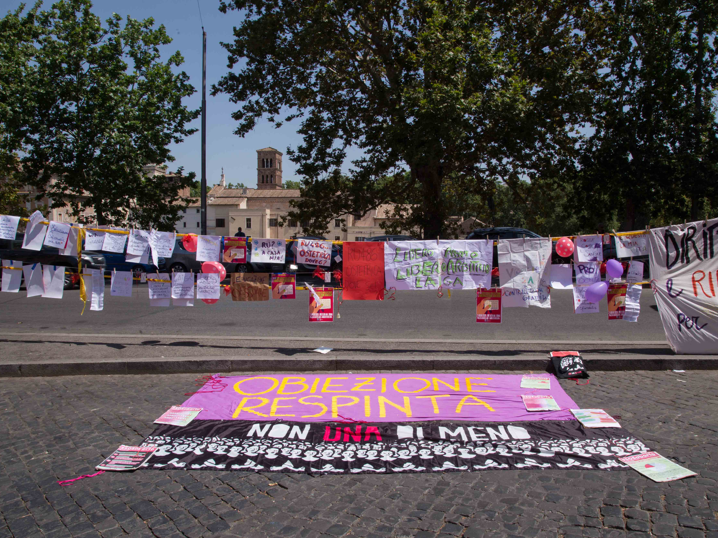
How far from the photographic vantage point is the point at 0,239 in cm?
1783

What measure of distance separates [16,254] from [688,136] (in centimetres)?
2665

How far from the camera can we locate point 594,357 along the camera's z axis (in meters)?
7.09

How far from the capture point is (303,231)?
2406cm

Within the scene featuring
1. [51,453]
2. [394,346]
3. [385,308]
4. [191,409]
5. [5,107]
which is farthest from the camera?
[5,107]

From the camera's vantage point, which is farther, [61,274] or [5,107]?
[5,107]

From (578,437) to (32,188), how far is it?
6056 centimetres

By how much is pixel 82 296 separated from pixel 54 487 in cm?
484

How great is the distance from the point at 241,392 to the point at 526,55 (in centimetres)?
1897

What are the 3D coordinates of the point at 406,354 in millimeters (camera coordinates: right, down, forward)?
(671, 1210, 7385)

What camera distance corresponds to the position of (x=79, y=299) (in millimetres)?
13966

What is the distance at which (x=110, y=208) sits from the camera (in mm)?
24717

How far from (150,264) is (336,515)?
17591 mm

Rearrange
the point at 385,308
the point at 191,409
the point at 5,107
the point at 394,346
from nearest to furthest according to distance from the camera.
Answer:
the point at 191,409
the point at 394,346
the point at 385,308
the point at 5,107

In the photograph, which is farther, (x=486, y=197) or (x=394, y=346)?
(x=486, y=197)

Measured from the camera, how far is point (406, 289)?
7.78 meters

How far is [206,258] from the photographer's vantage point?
25.8 feet

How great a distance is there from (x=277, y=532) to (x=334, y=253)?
743 centimetres

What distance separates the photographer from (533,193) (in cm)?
2525

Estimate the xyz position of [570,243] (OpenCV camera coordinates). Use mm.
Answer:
(3055, -362, 7543)

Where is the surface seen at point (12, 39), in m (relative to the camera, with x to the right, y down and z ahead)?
(-15.73, -10.42, 23.99)

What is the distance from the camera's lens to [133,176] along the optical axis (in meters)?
24.3
